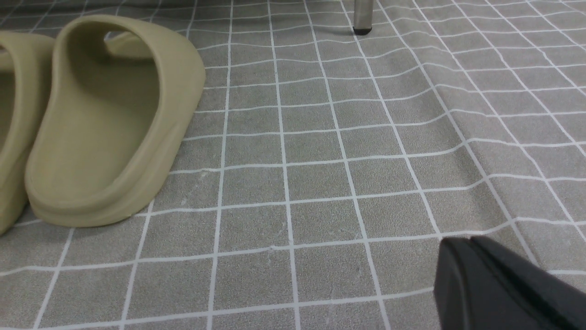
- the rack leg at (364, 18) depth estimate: 476 mm
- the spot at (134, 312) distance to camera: 244 mm
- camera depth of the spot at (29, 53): 332 mm
